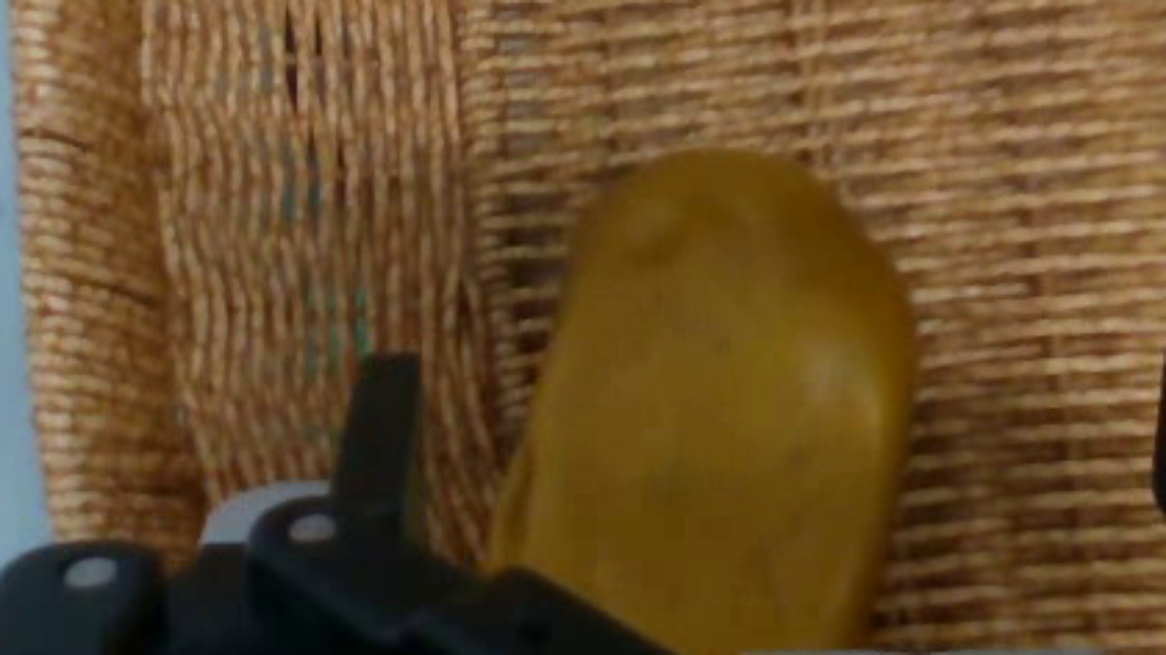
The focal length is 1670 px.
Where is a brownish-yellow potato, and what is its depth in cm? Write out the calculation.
Location: (717, 403)
Endpoints: (544, 357), (905, 457)
Size in the image = sqrt((905 - 544)^2 + (457 - 357)^2) = 375 px
Actual size: about 4.9 cm
Distance = focal length * actual size / size in the image = 1670 * 4.9 / 375 = 21.8 cm
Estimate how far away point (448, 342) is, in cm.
27.2
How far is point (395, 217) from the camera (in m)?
0.276
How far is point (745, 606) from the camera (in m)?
0.210
